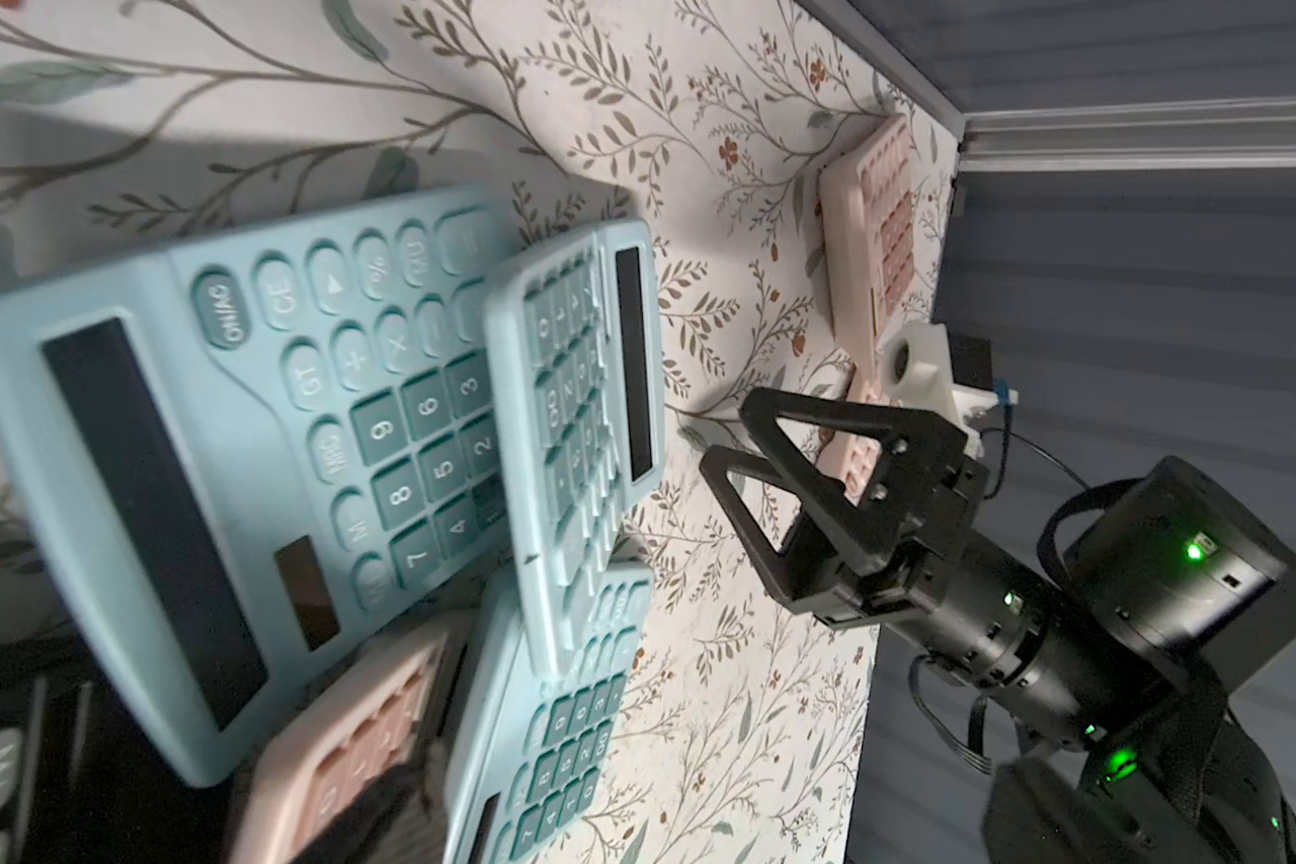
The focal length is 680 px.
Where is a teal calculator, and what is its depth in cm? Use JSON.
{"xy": [569, 302], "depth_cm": 21.0}
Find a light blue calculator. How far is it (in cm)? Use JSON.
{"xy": [238, 391], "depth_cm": 17.1}
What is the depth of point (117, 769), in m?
0.17
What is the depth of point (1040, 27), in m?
0.44
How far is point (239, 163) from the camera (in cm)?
18.5
